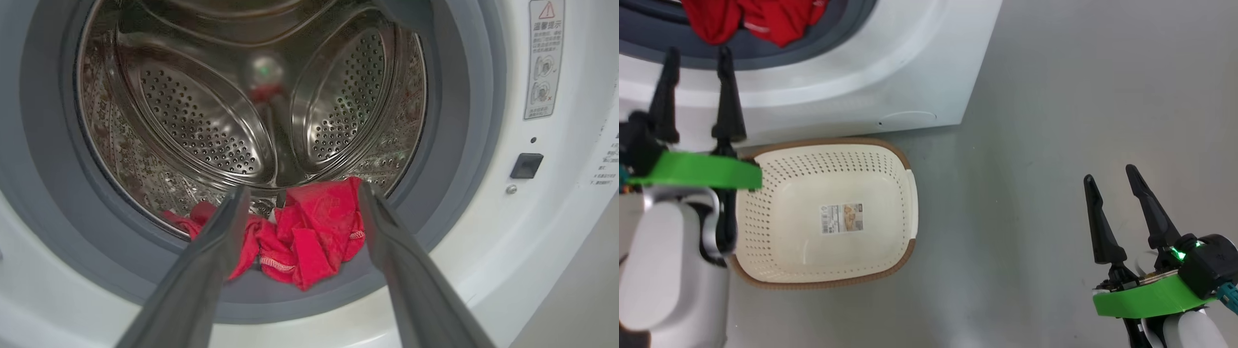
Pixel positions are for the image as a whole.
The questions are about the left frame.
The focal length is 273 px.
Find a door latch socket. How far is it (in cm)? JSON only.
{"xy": [525, 165], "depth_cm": 20.8}
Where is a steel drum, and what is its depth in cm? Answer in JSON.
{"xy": [207, 110], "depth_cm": 50.6}
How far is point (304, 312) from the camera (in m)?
0.25
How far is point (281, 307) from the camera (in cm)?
24.5
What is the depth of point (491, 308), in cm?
26.5
